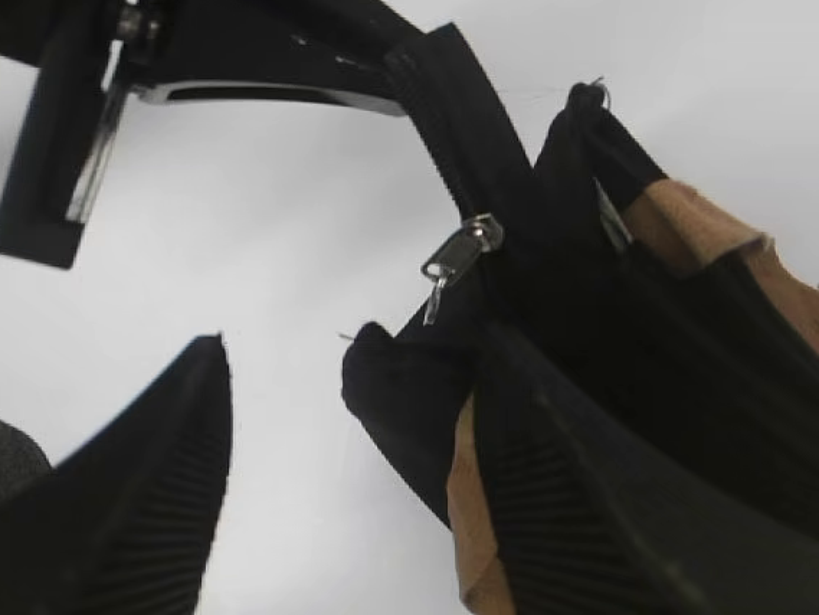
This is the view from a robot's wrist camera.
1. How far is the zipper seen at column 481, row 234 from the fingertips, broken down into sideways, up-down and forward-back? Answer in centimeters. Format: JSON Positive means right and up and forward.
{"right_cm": 3.0, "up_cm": 0.7, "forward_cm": 5.0}
